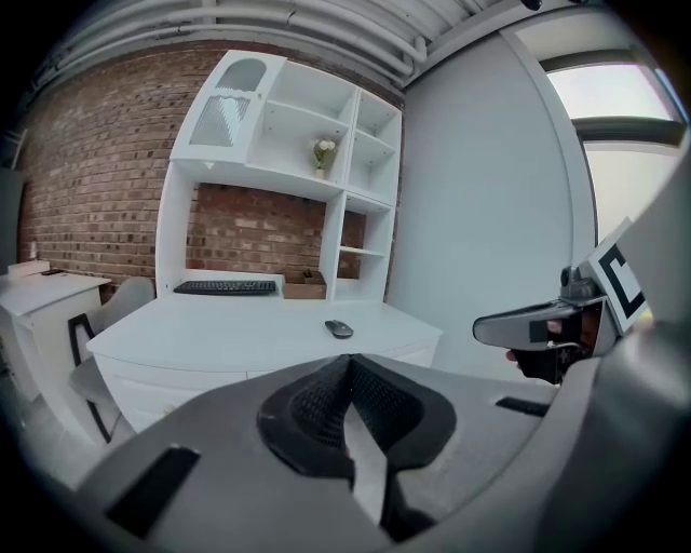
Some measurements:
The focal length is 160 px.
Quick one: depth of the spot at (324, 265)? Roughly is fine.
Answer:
32 inches.
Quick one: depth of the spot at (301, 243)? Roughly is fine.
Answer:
36 inches.
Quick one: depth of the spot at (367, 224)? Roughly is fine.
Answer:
39 inches.
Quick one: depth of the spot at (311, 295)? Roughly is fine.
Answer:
29 inches.
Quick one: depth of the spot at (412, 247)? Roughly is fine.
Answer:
44 inches.
